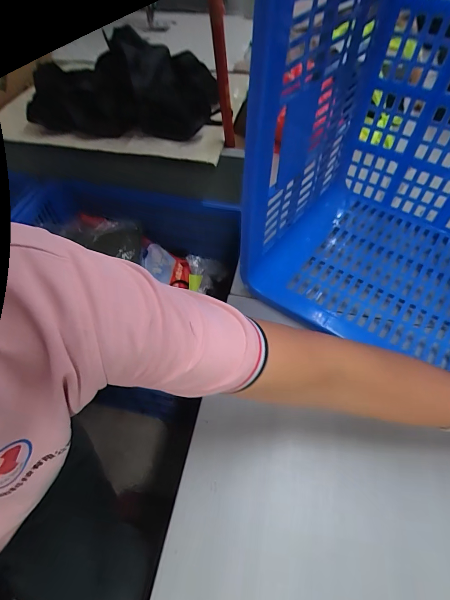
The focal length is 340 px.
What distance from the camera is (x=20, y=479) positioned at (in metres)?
0.23

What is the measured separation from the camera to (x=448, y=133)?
1.612 feet

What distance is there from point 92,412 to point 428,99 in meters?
1.16

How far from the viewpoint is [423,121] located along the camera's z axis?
1.645ft

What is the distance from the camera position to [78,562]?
1.287 ft

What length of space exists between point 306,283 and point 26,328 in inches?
16.49

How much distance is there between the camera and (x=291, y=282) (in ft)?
1.73

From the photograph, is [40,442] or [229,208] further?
[229,208]

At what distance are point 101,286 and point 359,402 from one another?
0.822ft

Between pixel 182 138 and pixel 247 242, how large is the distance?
43.7 centimetres

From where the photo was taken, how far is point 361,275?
527 millimetres

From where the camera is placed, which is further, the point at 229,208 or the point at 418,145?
the point at 229,208

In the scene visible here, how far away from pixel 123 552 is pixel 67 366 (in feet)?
1.11

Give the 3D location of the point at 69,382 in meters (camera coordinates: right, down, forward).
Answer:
(-0.091, 0.048, 0.196)

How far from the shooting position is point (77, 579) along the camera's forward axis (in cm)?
38.4

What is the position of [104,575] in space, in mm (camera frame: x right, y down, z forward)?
(-138, 314, 384)

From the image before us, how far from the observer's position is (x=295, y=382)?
298 mm

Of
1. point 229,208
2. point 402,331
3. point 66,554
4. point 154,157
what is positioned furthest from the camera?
point 229,208

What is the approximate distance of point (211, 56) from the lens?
3.515 ft

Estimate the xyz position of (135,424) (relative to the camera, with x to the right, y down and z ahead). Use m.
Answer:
(-0.293, 0.407, 1.102)

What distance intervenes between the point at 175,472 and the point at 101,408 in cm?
31.6

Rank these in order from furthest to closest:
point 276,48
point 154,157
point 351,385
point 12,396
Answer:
point 154,157 → point 276,48 → point 351,385 → point 12,396

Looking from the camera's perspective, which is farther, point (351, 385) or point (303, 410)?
point (303, 410)
